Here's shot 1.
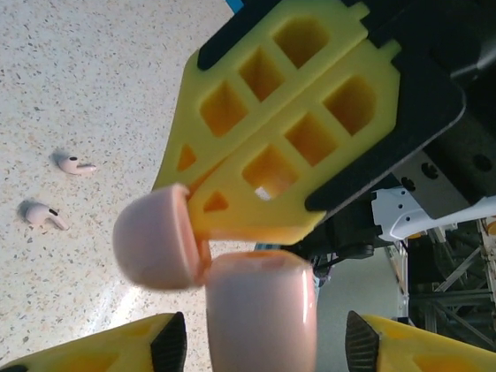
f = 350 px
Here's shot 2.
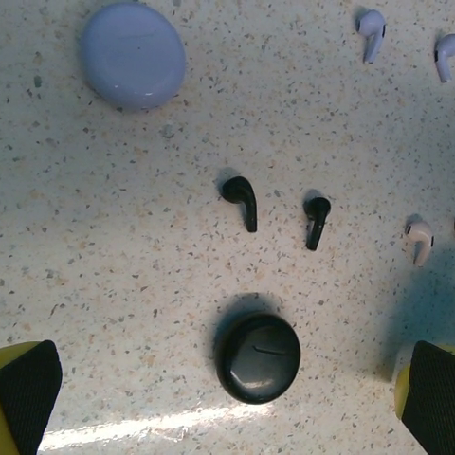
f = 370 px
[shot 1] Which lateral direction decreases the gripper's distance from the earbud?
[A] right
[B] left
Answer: B
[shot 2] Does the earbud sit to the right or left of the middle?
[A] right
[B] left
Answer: A
